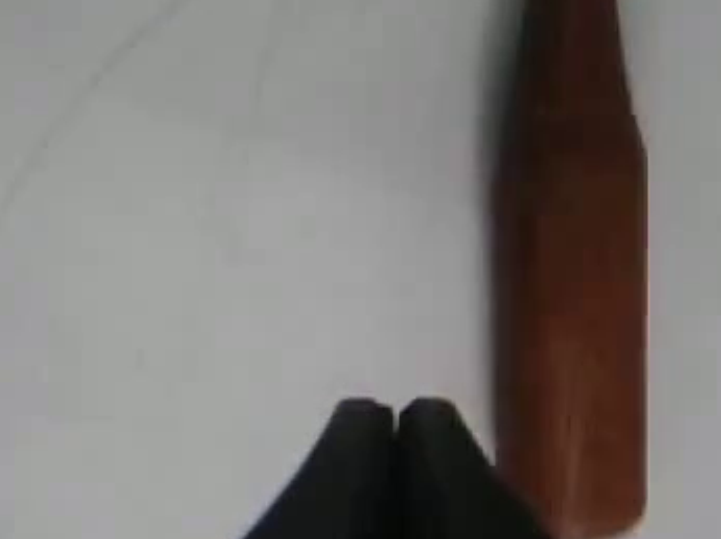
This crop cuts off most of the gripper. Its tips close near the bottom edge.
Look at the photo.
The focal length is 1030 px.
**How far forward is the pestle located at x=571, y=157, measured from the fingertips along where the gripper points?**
8.0 cm

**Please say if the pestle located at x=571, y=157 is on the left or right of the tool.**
right

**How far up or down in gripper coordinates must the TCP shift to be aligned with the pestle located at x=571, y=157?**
up: 2.2 cm

